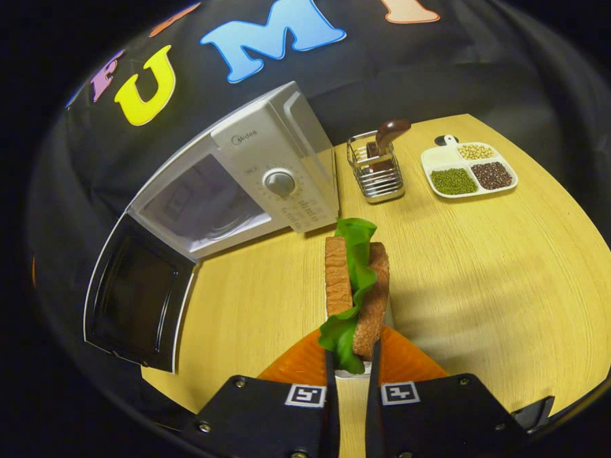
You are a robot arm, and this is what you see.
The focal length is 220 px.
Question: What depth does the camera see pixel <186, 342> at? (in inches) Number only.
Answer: 15.5

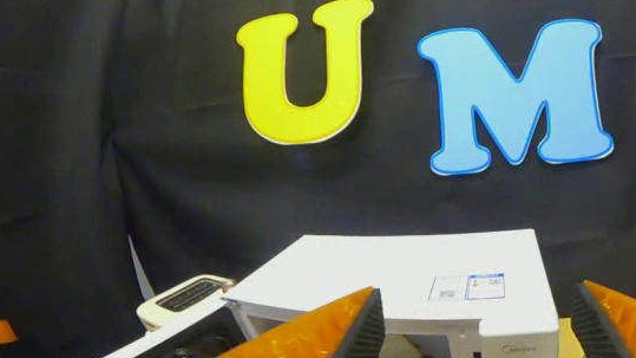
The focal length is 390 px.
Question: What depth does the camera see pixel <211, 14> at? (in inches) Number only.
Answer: 32.6

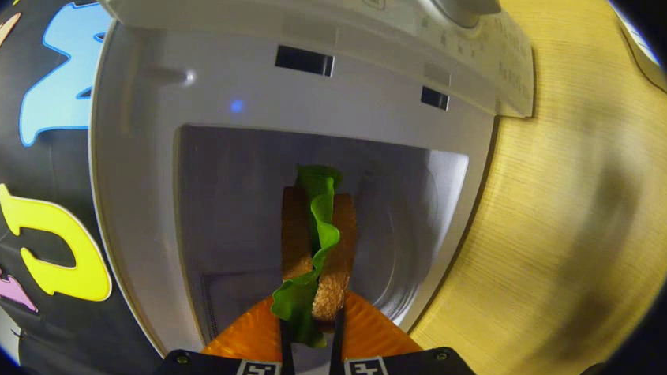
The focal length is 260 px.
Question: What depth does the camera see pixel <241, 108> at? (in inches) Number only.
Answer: 3.0

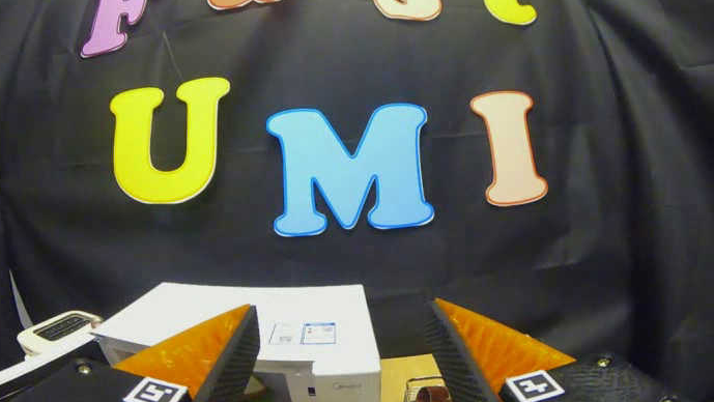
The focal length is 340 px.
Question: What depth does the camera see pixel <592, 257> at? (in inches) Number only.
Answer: 28.0

